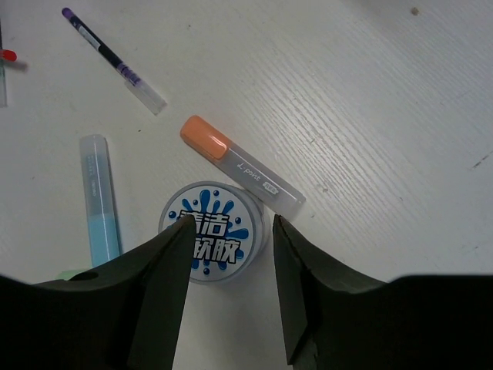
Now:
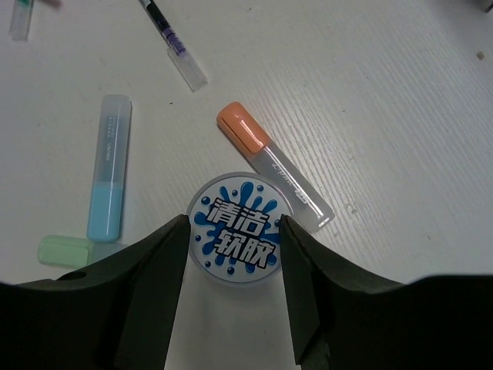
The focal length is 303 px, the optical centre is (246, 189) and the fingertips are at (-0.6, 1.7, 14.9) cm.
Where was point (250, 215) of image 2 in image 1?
[212, 219]
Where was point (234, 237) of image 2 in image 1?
[203, 241]
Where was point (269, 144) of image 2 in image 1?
[231, 147]
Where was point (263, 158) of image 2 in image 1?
[228, 161]
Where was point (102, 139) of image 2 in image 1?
[86, 178]
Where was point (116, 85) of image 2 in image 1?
[89, 126]
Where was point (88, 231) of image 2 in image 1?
[92, 261]
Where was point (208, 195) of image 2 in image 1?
[173, 209]
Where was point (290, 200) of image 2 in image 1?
[261, 193]
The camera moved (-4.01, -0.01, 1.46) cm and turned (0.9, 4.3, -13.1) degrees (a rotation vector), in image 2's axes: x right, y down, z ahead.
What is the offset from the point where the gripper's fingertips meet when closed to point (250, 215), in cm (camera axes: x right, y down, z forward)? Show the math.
Match in image 1: (212, 219)
Lens distortion: small
With the camera's turn undone = (212, 219) rotated by (-0.9, -4.3, 13.1) degrees = (182, 213)
Shift in x = 182 - 250 = -68 px
Pixels from centre = 182 - 246 = -64 px
Depth = (focal length * move right - pixels from centre * move ahead) / shift = (303 * (-4.01) - (-64) * 1.46) / (-68) = (-1215.03 - (-93.44)) / (-68) = -1121.59 / (-68) = 16.5 cm
Right of the camera = (x - centre x) * depth / focal length = (250 - 246) * 16.5 / 303 = 0.2 cm
Down from the camera = (y - centre y) * depth / focal length = (215 - 189) * 16.5 / 303 = 1.4 cm
Offset = (right, down, depth) - fingertips = (0.2, 1.4, 16.5) - (-0.6, 1.7, 14.9) = (0.8, -0.3, 1.6) cm
Between the fingers? maybe
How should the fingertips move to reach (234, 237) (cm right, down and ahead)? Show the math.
Match in image 1: (203, 241)
Lens distortion: small
With the camera's turn undone = (203, 241) rotated by (-0.9, -4.3, 13.1) degrees = (168, 233)
Shift in x = 168 - 234 = -66 px
Pixels from centre = 168 - 246 = -78 px
Depth = (focal length * move right - pixels from centre * move ahead) / shift = (303 * (-4.01) - (-78) * 1.46) / (-66) = (-1215.03 - (-113.88)) / (-66) = -1101.15 / (-66) = 16.7 cm
Right of the camera = (x - centre x) * depth / focal length = (234 - 246) * 16.7 / 303 = -0.7 cm
Down from the camera = (y - centre y) * depth / focal length = (237 - 189) * 16.7 / 303 = 2.6 cm
Offset = (right, down, depth) - fingertips = (-0.7, 2.6, 16.7) - (-0.6, 1.7, 14.9) = (-0.1, 0.9, 1.8) cm
Between the fingers? no
